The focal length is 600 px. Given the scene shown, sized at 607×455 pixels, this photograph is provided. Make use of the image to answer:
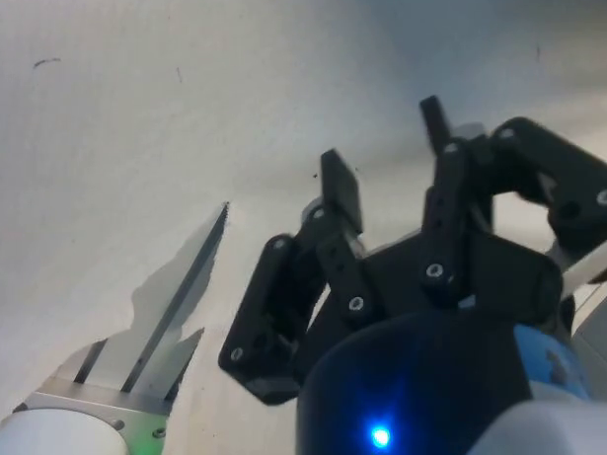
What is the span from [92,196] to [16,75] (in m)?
0.09

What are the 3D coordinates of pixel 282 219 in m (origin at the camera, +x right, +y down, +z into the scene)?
(-0.016, -0.006, 0.470)

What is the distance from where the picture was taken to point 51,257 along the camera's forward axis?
1.424 ft

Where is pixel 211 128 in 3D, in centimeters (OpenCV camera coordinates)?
(-6.4, -6.8, 41.8)

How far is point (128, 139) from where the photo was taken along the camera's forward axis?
0.41m

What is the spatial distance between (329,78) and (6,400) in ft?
1.12

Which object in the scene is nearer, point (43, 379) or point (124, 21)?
point (124, 21)

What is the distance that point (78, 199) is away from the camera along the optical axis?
0.42 meters

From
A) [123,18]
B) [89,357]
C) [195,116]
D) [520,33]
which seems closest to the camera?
[123,18]

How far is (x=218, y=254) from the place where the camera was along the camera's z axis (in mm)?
461

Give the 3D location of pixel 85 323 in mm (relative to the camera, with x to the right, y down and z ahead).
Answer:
(-168, 74, 467)

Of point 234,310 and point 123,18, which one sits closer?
point 123,18

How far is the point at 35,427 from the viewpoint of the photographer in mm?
463

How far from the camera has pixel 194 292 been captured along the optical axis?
0.48 m

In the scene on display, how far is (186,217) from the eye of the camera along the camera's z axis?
447 millimetres

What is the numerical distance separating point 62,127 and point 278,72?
14.6 centimetres

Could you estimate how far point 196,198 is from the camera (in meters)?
0.44

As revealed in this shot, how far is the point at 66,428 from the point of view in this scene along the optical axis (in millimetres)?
472

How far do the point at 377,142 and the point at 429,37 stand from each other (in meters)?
0.08

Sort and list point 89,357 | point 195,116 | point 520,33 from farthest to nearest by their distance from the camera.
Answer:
point 89,357 → point 520,33 → point 195,116

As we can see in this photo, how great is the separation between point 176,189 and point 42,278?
4.63 inches

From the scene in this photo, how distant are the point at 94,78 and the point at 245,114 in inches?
3.91

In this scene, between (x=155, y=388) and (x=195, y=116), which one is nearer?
(x=195, y=116)
